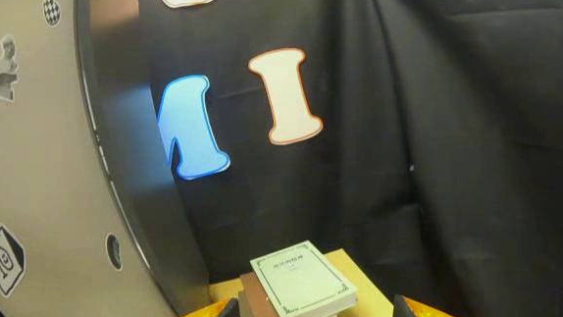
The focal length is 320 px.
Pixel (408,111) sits 82.1 cm from the camera.
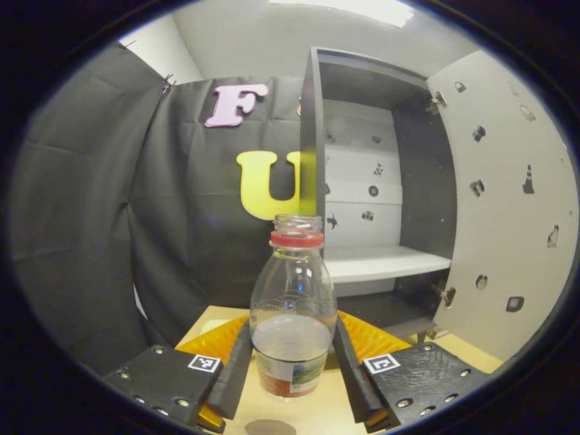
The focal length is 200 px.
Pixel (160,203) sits 67.9 cm from the camera.
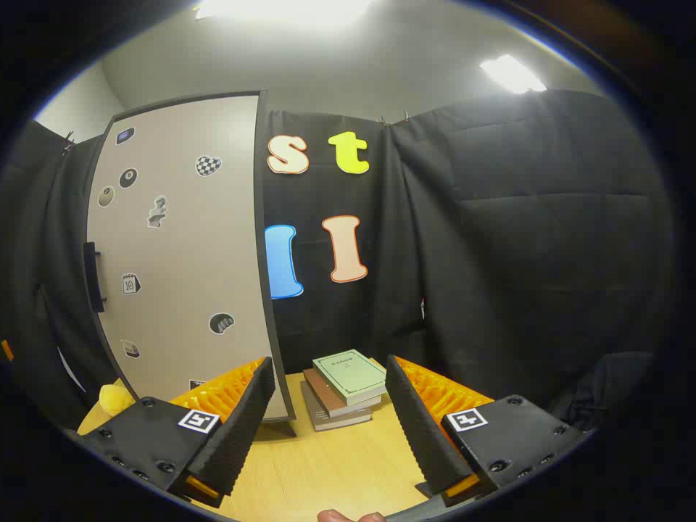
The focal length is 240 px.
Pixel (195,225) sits 32.5 cm from the camera.
